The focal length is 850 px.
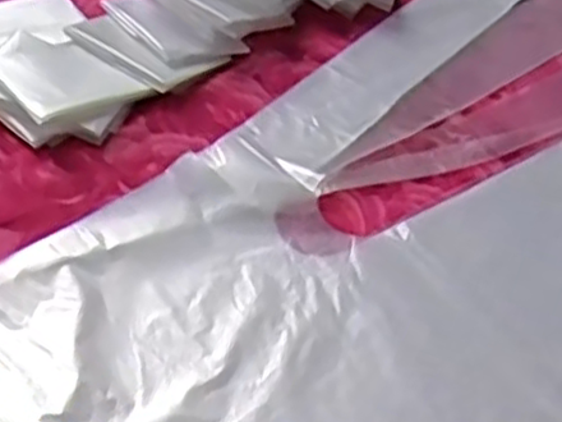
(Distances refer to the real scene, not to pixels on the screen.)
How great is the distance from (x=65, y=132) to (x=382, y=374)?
211 mm

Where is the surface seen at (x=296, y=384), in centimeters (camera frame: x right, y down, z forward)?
(0.7, 7.6, 37.5)

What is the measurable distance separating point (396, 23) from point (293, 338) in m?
0.257

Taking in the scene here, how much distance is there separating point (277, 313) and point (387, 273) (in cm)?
6.0

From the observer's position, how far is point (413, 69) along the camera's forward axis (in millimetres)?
530

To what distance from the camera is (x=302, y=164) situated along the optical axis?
0.463 metres

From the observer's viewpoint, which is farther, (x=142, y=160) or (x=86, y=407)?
(x=142, y=160)

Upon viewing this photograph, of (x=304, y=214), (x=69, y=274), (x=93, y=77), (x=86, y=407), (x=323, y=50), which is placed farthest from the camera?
(x=323, y=50)

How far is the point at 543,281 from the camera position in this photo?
42.9cm

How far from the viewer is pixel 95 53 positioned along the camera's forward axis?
0.498 meters

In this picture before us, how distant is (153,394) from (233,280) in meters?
0.072

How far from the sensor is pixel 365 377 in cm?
38.1

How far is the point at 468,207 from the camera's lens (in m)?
0.453

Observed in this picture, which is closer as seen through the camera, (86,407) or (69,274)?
(86,407)

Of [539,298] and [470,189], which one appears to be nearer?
[539,298]

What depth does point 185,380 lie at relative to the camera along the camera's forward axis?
36.9 cm

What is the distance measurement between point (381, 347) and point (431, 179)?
0.118m

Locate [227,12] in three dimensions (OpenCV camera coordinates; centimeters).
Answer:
(-3.2, -12.0, 51.2)

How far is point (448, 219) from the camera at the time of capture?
44.6cm

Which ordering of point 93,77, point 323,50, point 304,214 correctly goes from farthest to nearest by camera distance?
point 323,50 > point 93,77 > point 304,214

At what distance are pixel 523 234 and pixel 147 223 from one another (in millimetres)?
193

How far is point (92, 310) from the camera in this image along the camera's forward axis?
0.387m

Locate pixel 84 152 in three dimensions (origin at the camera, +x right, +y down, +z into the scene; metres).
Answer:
(-0.105, -0.031, 0.452)
